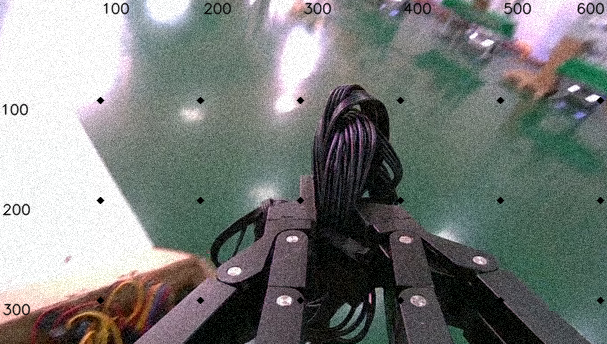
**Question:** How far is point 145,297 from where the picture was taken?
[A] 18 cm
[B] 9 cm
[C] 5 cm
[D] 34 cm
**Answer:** [D]

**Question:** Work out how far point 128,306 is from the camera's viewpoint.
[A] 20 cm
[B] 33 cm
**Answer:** [B]

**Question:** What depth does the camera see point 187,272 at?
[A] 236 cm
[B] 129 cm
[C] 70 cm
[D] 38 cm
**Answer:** [D]

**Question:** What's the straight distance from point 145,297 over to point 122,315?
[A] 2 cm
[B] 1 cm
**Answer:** [A]

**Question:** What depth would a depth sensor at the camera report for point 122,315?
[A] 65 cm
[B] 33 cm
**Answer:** [B]

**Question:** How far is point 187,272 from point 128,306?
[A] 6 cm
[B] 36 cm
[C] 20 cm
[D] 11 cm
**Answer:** [A]

